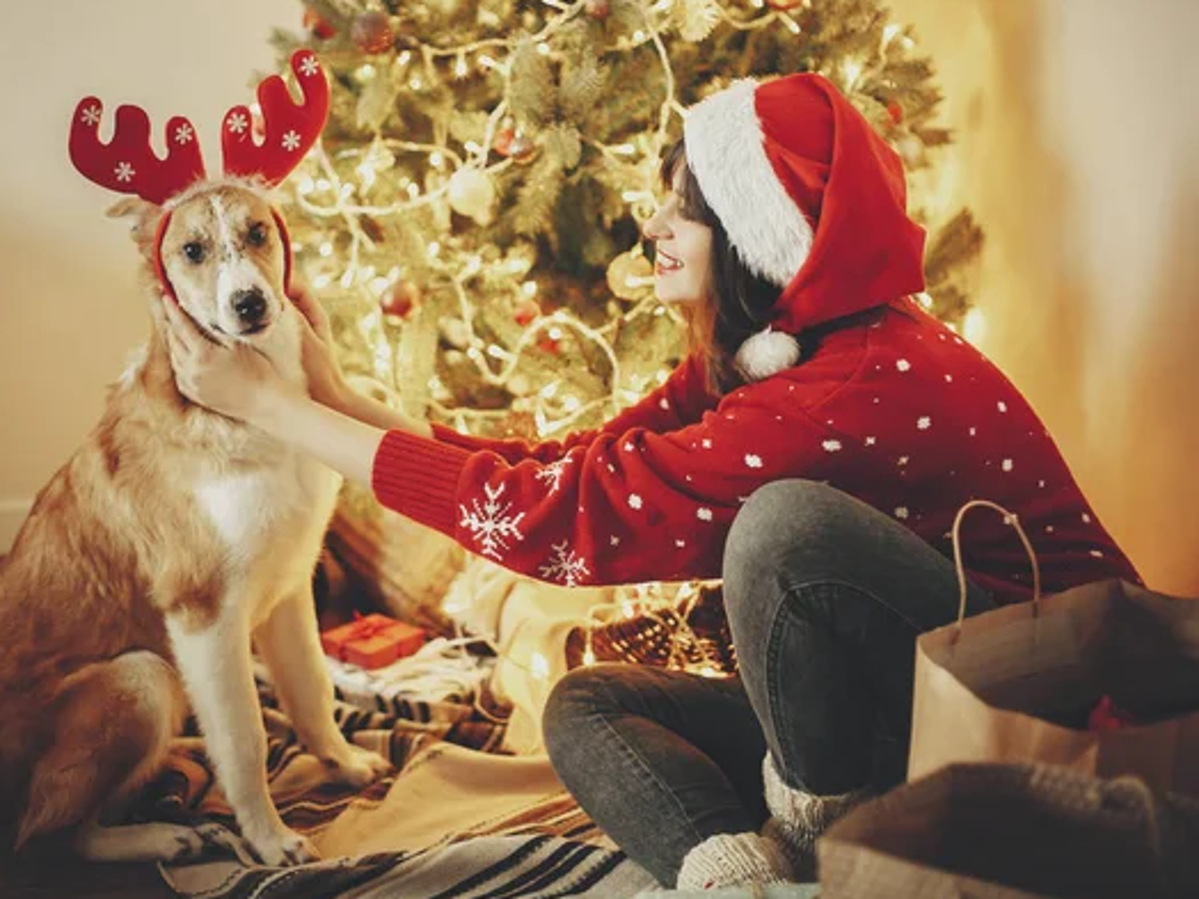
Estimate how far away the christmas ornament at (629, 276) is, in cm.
219.5
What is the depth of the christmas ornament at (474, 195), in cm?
215.0
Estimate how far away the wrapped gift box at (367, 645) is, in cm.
242.8
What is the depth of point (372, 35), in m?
2.078
